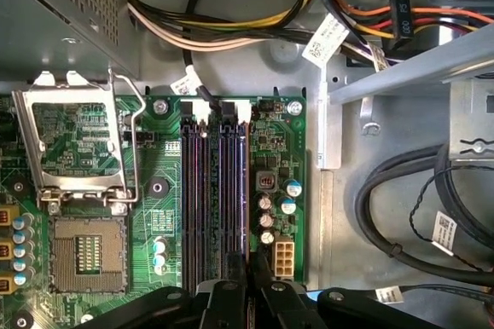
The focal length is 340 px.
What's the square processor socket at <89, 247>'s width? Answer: 4.0 cm
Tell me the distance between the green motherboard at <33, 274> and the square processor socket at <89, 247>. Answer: 3.4 cm
